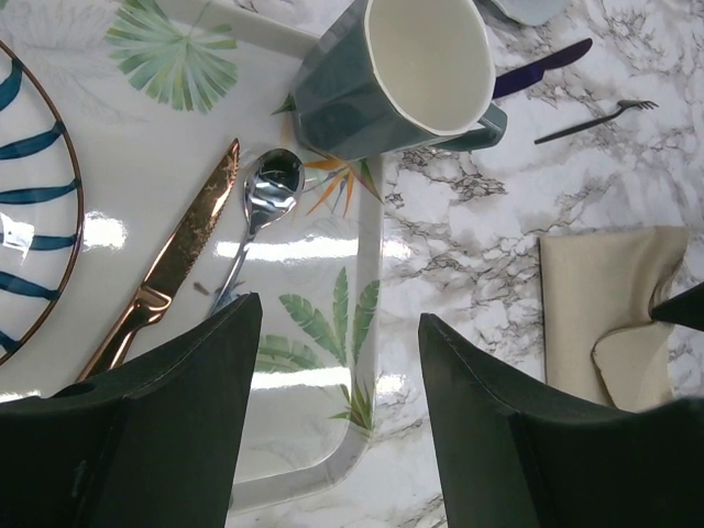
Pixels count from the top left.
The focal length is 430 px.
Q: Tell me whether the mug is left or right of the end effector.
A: Right
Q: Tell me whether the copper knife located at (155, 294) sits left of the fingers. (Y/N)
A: Y
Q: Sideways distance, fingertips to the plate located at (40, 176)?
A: 14.9 cm to the left
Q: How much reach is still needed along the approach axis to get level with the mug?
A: 14.6 cm
